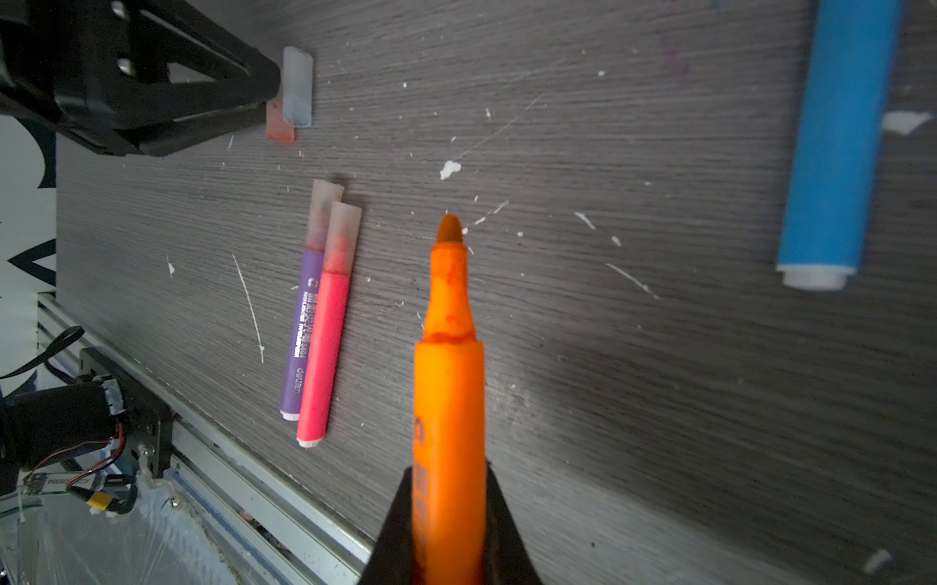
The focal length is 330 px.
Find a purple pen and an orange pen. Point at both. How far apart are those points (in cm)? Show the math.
Purple pen: pixel (305, 324), depth ~ 18.4 cm
Orange pen: pixel (448, 355), depth ~ 6.2 cm
Offset in the image plane ~ 8.1 cm
Depth offset = 18.4 - 6.2 = 12.2 cm
Straight-line distance = sqrt(offset in the image plane**2 + depth offset**2) = sqrt(8.1**2 + 12.2**2) = 14.6 cm
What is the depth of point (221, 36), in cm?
16.5
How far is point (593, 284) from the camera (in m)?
0.125
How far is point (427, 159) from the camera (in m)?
0.158
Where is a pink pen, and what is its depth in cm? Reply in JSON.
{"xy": [324, 345], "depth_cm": 17.9}
